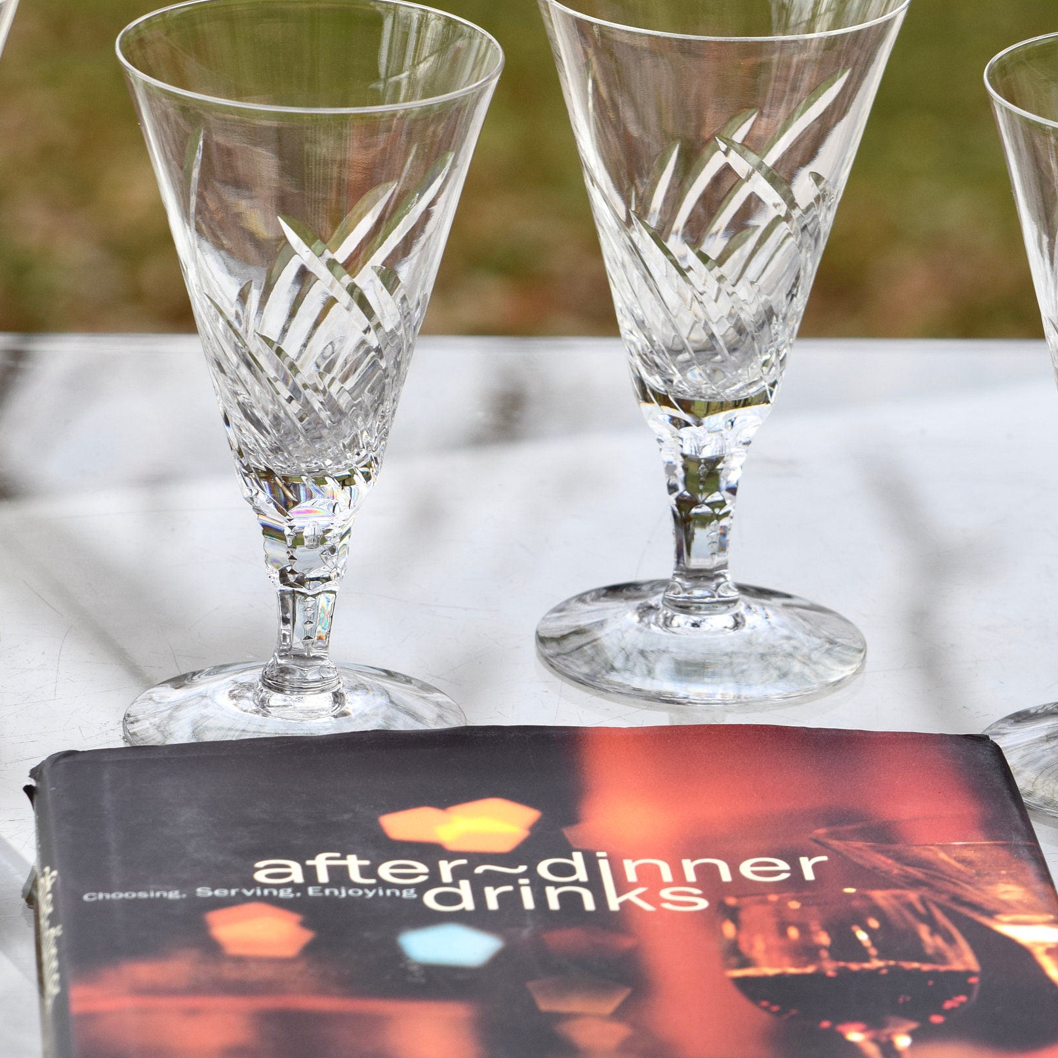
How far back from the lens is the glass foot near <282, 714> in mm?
688 mm.
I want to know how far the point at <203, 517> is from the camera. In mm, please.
781 mm.
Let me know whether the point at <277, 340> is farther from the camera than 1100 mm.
Nope.
